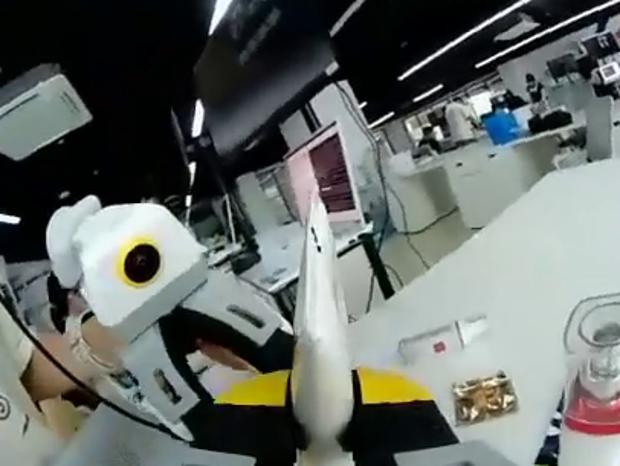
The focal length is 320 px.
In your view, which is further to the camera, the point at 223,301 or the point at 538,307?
the point at 538,307

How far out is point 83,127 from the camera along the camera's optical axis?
2630mm

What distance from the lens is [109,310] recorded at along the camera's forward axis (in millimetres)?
145

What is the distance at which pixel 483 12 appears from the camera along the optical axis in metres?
3.388

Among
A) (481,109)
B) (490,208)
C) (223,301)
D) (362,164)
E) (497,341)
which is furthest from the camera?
(481,109)

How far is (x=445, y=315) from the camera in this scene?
1.495ft

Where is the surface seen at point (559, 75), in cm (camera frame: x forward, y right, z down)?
(356.7, 398.0, -253.5)

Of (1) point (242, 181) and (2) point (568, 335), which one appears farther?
(1) point (242, 181)

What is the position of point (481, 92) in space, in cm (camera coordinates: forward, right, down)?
(482.9, 307.0, -253.8)

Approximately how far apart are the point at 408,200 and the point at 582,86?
3323 mm

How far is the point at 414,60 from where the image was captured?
15.336 feet

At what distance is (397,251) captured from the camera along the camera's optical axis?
3442mm

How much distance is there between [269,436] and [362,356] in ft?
1.376

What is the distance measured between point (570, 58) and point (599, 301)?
5549 mm

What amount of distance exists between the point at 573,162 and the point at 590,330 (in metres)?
2.216

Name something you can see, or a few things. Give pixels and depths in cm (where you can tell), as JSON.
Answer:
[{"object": "white pump bottle", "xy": [593, 404]}, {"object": "small white tube", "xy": [440, 343], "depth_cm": 36.5}]

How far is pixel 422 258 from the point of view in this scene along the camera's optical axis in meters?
2.878

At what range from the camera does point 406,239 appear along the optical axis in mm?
3723
